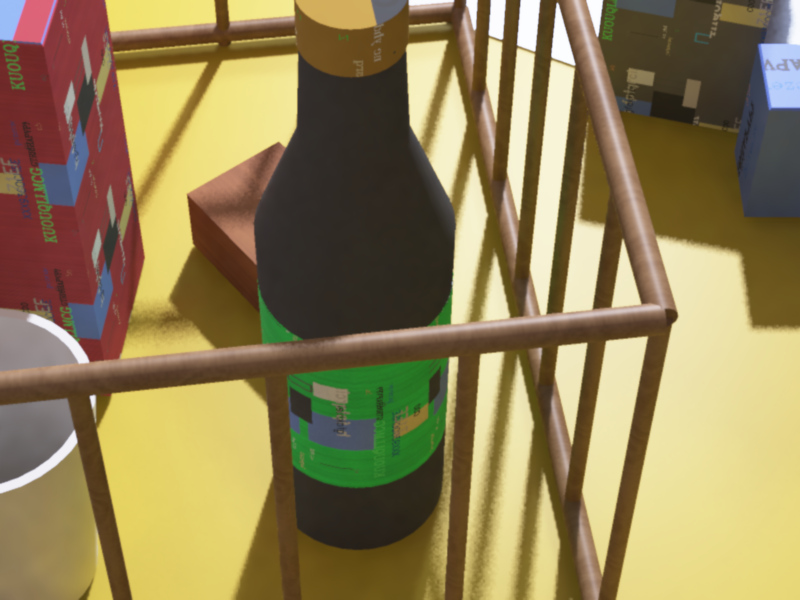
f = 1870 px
**How distant is the bottle near (358, 272) from pixel (115, 506)? Answer in a sentence.**
The Euclidean distance from pixel (115, 506) to the bottle near (358, 272) measures 6.8 inches.

**what depth is pixel (162, 25) at
Answer in a sentence.**
In this image, the depth of pixel (162, 25) is roughly 31.7 inches.

**Which one is farther, camera-wise: pixel (786, 82) or the bottle near (358, 272)? Answer in a sentence.**
Of pixel (786, 82) and the bottle near (358, 272), the more remote from the camera is pixel (786, 82).

**Tell me the distance from the viewpoint to pixel (115, 506). Answer in a sentence.**
By my estimate, pixel (115, 506) is 25.8 inches from the camera.

